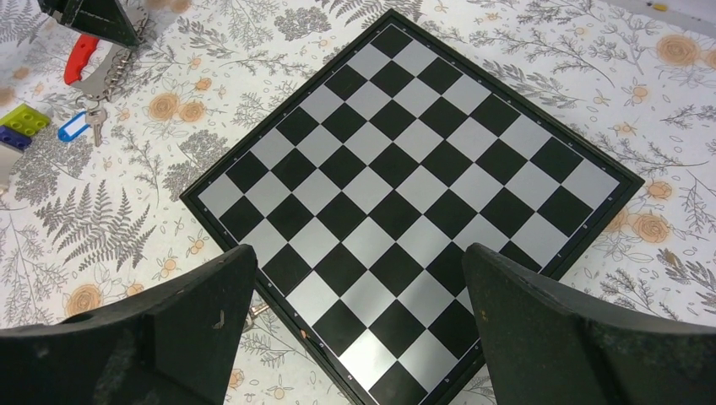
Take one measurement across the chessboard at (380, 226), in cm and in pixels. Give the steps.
Real size ≈ 31.1 cm
Opposite edges: (289, 327), (507, 88)
Apparent size = √((507 − 289)² + (327 − 88)²) = 323 px
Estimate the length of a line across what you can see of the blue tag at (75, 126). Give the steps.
Real size ≈ 3.7 cm
Opposite edges: (60, 138), (85, 119)
Apparent size = √((85 − 60)² + (138 − 119)²) = 31 px
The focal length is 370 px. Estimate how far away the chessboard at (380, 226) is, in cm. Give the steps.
Distance = focal length × real size / apparent size = 370 × 31.1 / 323 = 35.6 cm
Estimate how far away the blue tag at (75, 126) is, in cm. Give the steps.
Distance = focal length × real size / apparent size = 370 × 3.7 / 31 = 44.2 cm
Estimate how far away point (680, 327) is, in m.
0.06
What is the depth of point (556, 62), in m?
0.39
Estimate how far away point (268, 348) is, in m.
0.34
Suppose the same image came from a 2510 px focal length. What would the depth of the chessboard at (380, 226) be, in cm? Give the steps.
Distance = focal length × real size / apparent size = 2510 × 31.1 / 323 = 241.7 cm
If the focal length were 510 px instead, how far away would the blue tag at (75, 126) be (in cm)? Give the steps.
Distance = focal length × real size / apparent size = 510 × 3.7 / 31 = 60.9 cm
